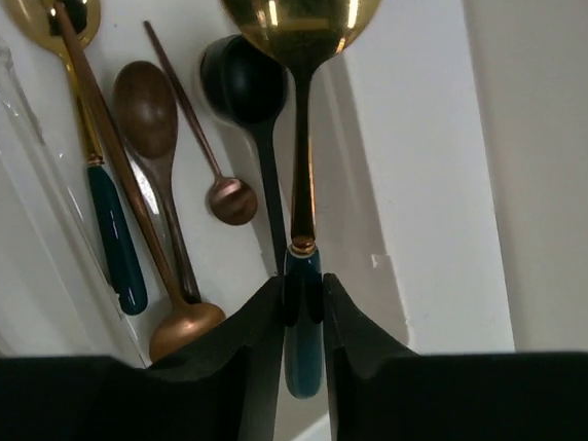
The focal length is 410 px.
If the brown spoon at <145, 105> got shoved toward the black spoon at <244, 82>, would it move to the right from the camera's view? Yes
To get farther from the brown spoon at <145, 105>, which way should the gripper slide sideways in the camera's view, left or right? Right
